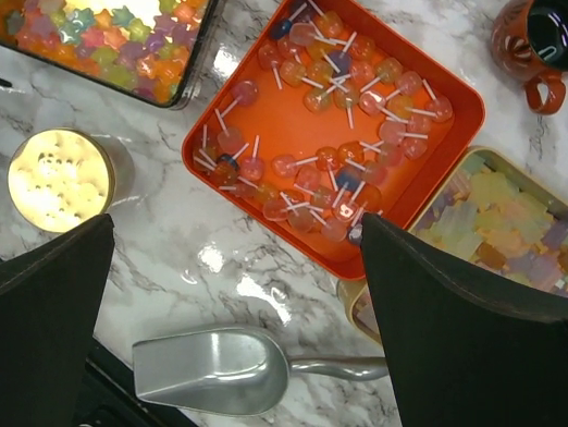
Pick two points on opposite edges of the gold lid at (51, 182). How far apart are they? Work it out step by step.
Real span ~ 8.1 cm
Edges: (14, 203), (102, 154)
Span in the image = sqrt((102 - 14)**2 + (203 - 154)**2) = 101 px
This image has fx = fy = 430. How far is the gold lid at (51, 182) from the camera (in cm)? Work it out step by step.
Depth = focal length * real span / span in the image = 430 * 8.1 / 101 = 34.5 cm
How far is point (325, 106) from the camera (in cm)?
38.6
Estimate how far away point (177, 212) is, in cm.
40.0
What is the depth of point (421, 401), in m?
0.10
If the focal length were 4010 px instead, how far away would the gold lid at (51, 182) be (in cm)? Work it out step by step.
Depth = focal length * real span / span in the image = 4010 * 8.1 / 101 = 321.6 cm
